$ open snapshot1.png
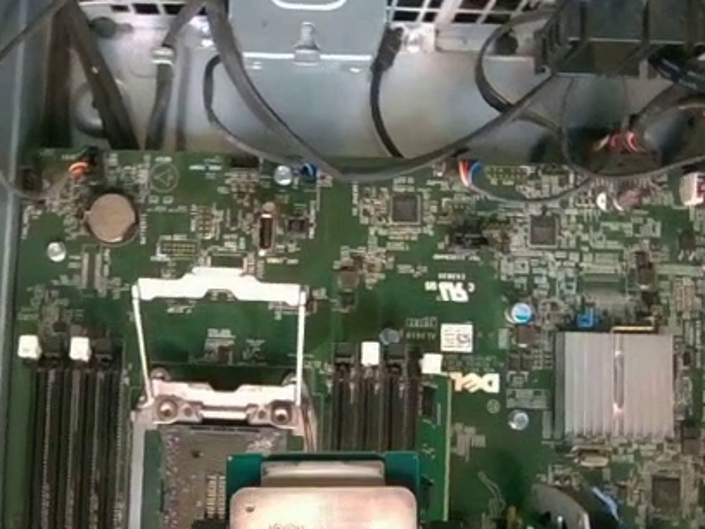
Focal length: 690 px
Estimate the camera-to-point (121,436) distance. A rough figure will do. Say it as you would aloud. Eleven inches
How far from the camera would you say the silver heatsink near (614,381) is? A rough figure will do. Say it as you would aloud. Eleven inches
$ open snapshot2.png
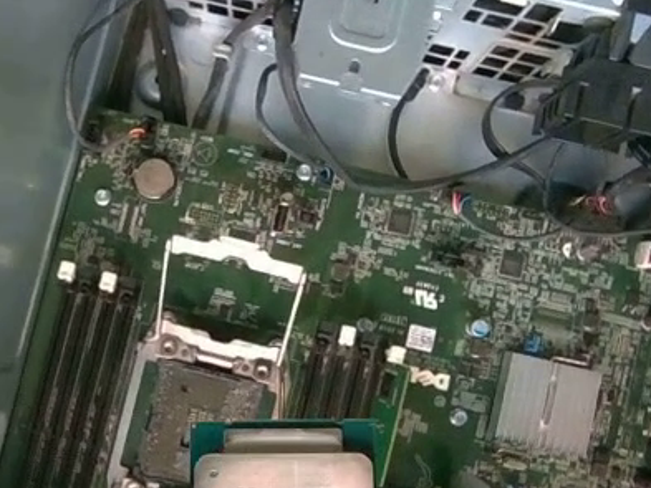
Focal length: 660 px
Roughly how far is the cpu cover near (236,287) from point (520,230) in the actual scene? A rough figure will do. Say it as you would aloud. Six inches
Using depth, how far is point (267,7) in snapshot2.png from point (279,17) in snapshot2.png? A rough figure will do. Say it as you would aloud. Two inches
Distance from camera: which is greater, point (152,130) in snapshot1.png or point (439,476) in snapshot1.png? Point (152,130) in snapshot1.png
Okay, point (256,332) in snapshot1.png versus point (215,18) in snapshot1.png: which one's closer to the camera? Point (215,18) in snapshot1.png
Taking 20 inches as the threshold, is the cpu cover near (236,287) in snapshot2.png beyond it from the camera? No
